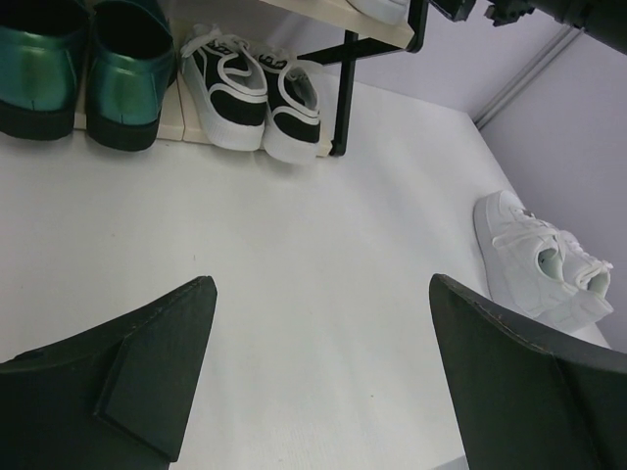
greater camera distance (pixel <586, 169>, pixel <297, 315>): Pixel <586, 169>
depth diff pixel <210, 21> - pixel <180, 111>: 12.8 centimetres
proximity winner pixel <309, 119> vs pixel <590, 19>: Pixel <590, 19>
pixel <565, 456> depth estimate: 6.9 centimetres
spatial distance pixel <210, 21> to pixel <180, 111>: 23.1 centimetres
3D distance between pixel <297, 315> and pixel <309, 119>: 24.2 centimetres
